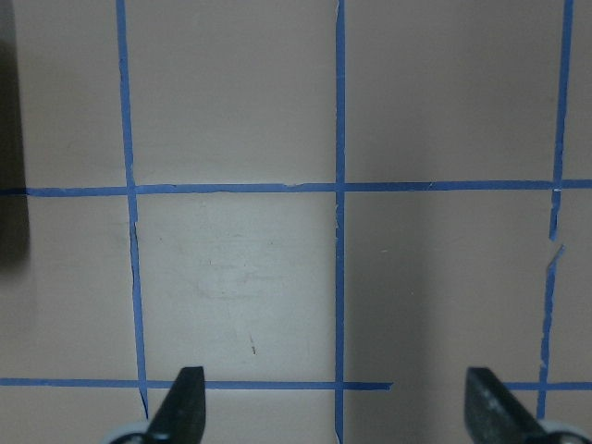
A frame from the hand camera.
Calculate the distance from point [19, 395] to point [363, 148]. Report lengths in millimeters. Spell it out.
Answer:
five hundred nineteen millimetres
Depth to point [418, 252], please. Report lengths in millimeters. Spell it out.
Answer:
four hundred ninety-three millimetres
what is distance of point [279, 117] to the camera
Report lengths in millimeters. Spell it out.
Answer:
four hundred seventy-nine millimetres
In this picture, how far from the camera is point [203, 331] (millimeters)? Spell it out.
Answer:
five hundred fourteen millimetres
